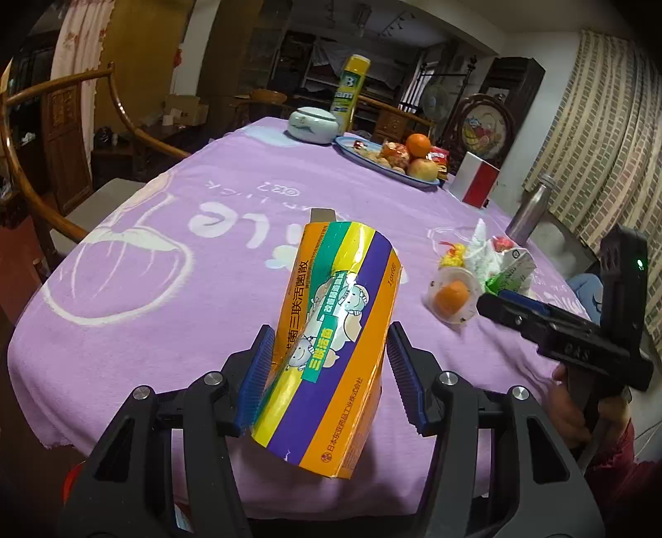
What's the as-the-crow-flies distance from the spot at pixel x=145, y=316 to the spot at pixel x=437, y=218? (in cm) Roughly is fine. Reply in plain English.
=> Estimated: 46 cm.
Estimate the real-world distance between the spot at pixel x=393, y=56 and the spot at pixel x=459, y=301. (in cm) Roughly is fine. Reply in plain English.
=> I'd say 548 cm.
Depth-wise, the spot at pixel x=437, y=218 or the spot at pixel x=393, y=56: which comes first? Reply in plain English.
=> The spot at pixel x=437, y=218, I think.
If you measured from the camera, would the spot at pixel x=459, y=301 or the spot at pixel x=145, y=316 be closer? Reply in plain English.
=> Looks like the spot at pixel x=145, y=316.
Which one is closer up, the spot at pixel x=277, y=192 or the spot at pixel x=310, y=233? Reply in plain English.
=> Pretty sure it's the spot at pixel x=310, y=233.
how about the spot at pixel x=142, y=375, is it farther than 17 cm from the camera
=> no
